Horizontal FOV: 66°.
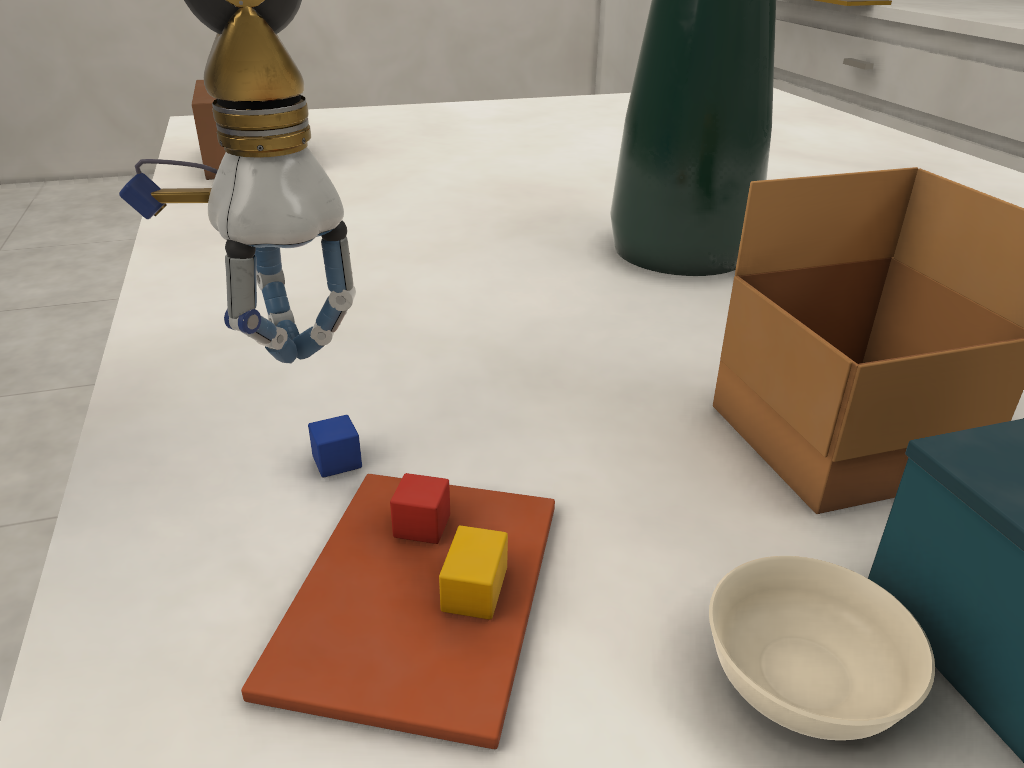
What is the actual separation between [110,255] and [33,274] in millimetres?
278

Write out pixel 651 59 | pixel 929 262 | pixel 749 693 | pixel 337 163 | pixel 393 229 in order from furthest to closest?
1. pixel 337 163
2. pixel 393 229
3. pixel 651 59
4. pixel 929 262
5. pixel 749 693

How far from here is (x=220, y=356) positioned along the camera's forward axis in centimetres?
85.4

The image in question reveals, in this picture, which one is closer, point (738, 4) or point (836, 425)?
point (836, 425)

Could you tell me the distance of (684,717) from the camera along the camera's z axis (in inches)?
18.88

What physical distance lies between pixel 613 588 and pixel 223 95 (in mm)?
418

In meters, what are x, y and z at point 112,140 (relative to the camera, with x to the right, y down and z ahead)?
(-1.971, -1.201, 3.895)

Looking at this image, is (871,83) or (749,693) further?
(871,83)

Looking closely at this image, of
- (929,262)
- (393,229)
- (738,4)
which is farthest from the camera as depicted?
(393,229)

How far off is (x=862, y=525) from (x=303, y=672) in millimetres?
438

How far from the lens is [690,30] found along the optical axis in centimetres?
92.3

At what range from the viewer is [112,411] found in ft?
2.491

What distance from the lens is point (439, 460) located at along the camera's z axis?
2.291ft

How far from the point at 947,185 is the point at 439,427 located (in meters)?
0.492

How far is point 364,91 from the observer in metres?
4.124

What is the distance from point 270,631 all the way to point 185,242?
774 mm

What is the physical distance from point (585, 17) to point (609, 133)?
2.932 m

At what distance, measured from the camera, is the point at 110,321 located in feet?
8.564

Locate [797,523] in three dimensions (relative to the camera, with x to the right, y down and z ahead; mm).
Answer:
(229, 112, 632)

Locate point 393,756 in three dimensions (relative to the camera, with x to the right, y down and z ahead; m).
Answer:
(-0.068, 0.215, 0.455)

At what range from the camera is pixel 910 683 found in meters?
0.467

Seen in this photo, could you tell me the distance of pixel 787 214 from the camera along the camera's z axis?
0.688 m
